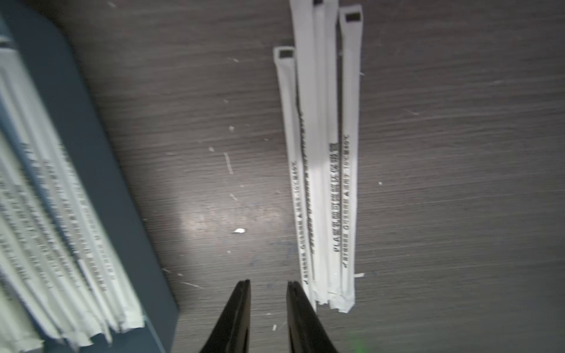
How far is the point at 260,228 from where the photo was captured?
6.72 inches

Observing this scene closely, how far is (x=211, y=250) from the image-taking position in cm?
17.7

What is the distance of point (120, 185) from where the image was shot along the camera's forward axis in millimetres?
147

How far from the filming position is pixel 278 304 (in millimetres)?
197

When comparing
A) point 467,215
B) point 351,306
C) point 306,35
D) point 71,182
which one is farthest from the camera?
point 351,306

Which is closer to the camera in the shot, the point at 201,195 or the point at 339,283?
the point at 201,195

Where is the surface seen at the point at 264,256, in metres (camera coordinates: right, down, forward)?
(-0.010, 0.068, 0.180)

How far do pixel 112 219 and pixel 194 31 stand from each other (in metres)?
0.127

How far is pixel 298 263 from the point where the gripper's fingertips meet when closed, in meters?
0.093

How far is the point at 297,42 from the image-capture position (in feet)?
0.415

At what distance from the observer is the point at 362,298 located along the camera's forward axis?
19.5cm

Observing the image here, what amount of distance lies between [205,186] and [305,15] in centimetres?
13.0

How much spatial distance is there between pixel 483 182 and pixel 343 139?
4.74 inches

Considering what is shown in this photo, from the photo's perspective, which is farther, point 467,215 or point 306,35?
point 467,215

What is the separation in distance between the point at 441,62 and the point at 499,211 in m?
0.130

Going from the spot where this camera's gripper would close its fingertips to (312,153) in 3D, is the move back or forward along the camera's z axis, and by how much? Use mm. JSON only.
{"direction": "forward", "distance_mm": 53}

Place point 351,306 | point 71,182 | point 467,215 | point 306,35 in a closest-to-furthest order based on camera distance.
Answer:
point 306,35 → point 71,182 → point 467,215 → point 351,306

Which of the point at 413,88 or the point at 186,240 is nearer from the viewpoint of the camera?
the point at 413,88

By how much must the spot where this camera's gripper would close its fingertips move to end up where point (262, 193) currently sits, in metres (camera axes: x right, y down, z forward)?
(-0.010, -0.038, 0.066)

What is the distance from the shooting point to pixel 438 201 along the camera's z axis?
0.163m

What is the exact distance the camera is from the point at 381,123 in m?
0.144

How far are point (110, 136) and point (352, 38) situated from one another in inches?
7.05

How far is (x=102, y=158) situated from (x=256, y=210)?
4.44 inches

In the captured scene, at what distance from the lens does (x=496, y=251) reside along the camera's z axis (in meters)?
0.179

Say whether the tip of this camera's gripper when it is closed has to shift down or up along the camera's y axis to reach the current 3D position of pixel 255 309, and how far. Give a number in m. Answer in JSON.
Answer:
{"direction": "down", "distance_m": 0.074}

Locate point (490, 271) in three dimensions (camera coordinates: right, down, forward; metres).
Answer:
(0.203, 0.082, 0.185)

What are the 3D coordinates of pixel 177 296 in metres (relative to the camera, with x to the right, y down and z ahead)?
(-0.095, 0.109, 0.193)
